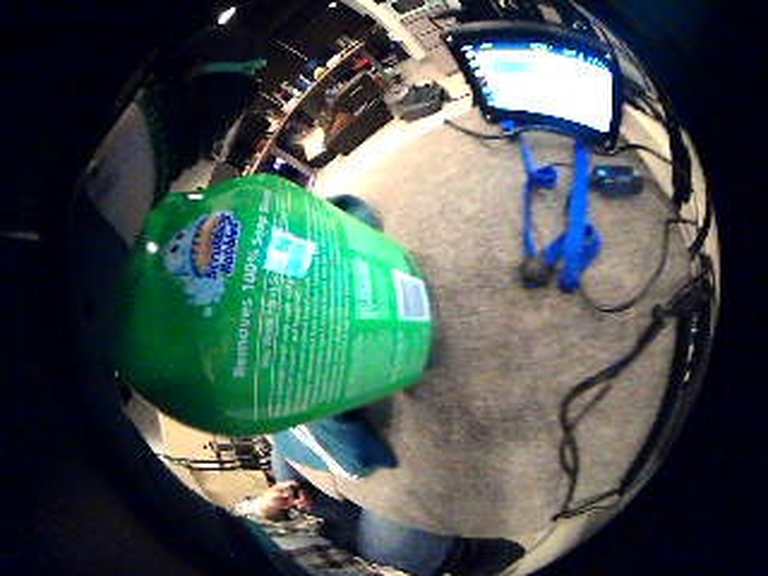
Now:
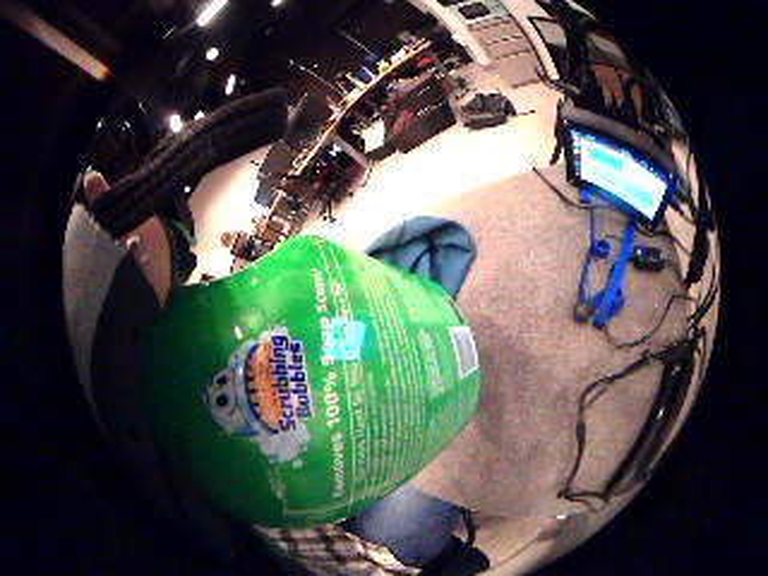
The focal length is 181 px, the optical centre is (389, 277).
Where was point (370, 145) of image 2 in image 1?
[311, 152]
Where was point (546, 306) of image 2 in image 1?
[479, 273]
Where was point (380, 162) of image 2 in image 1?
[323, 169]
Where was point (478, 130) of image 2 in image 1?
[415, 121]
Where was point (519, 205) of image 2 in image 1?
[429, 160]
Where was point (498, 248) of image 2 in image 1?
[408, 215]
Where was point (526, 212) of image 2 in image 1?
[438, 165]
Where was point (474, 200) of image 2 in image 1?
[380, 171]
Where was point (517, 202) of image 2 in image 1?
[426, 159]
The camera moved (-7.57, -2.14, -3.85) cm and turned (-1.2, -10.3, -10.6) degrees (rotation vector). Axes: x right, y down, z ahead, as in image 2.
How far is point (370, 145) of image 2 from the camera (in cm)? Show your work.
In image 1: (311, 152)
Lens distortion: too large to triangulate
Depth by eye ≈ 177.6 cm
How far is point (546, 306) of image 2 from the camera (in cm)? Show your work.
In image 1: (479, 273)
Lens distortion: too large to triangulate
Depth by eye ≈ 14.8 cm
